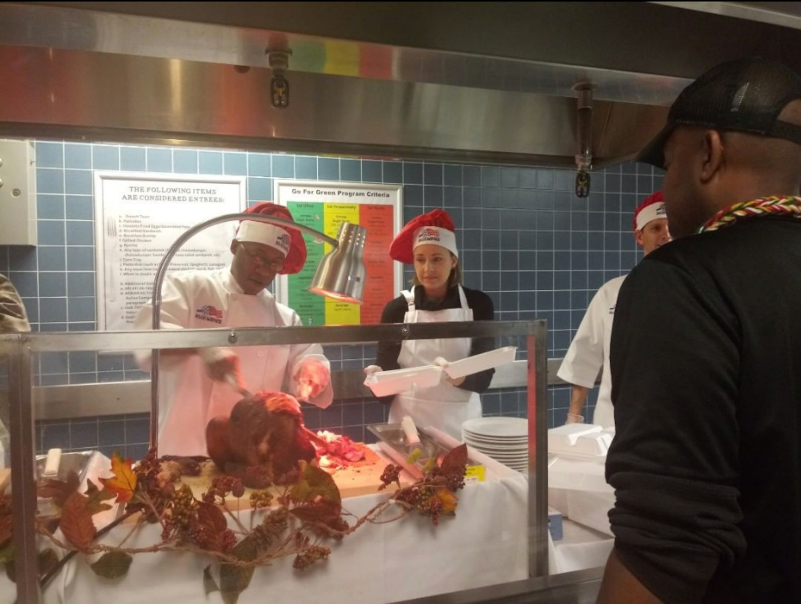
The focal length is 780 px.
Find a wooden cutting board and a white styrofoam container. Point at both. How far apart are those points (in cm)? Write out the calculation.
Wooden cutting board: pixel (341, 477), depth ~ 246.1 cm
White styrofoam container: pixel (403, 380), depth ~ 250.7 cm
Gap in the image plane ~ 35.6 cm
Depth gap = 250.7 - 246.1 = 4.6 cm
Distance = sqrt(gap in the image plane**2 + depth gap**2) = sqrt(35.6**2 + 4.6**2) = 35.9 cm
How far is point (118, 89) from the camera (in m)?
2.747
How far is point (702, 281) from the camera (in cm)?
176.0
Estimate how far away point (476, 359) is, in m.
2.531
